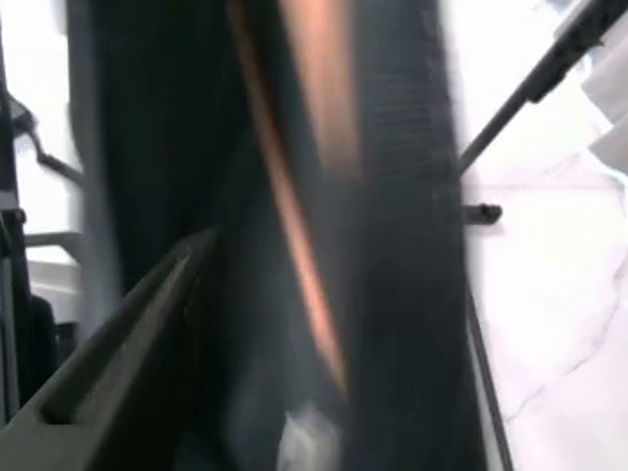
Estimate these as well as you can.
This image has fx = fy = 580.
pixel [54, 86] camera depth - 45.6 in
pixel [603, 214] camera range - 52.7 in
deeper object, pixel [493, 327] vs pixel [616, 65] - pixel [616, 65]
